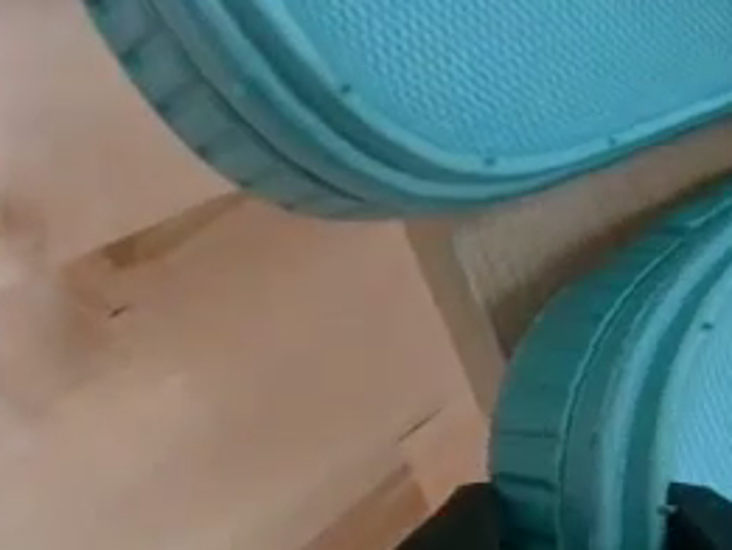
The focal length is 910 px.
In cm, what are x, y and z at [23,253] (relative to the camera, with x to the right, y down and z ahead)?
(-8.6, -0.4, 24.8)

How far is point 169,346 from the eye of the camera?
0.865 ft

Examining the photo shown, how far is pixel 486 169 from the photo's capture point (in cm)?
10.1

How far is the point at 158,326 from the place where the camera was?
0.862 ft

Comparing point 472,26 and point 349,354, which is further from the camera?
point 349,354

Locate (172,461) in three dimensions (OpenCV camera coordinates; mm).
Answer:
(-53, 53, 262)

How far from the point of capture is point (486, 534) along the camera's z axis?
8.5 centimetres

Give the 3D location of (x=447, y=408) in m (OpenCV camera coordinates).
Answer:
(0.028, 0.046, 0.308)

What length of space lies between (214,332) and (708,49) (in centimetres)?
18.1

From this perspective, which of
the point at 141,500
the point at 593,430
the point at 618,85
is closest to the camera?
the point at 593,430

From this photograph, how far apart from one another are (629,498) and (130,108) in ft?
0.680

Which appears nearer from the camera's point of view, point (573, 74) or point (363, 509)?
point (573, 74)

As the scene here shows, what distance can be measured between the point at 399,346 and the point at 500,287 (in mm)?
189

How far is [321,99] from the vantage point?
0.089 metres

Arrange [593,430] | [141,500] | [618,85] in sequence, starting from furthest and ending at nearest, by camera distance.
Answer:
[141,500], [618,85], [593,430]

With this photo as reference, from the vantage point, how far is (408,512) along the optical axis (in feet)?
0.976

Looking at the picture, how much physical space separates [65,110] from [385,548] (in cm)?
16.0

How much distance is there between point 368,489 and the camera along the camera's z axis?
291 mm

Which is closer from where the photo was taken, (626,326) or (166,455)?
(626,326)

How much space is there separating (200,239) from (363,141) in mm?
183

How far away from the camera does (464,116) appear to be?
102 mm

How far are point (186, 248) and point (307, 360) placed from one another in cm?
4.9

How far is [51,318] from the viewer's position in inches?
9.84
